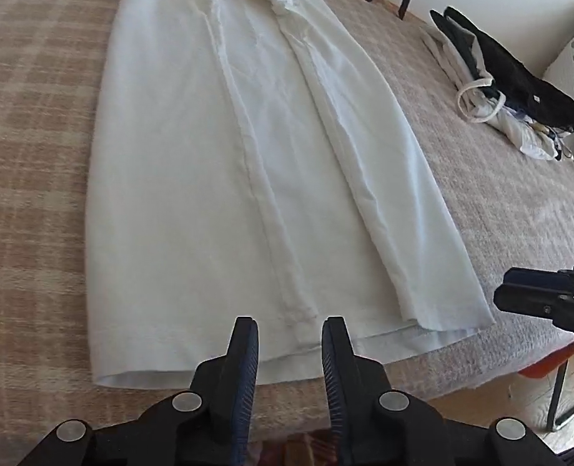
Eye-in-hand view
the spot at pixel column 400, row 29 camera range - 52 centimetres.
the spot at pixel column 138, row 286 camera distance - 15 centimetres.
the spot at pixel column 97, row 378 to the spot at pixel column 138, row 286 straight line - 4 centimetres.
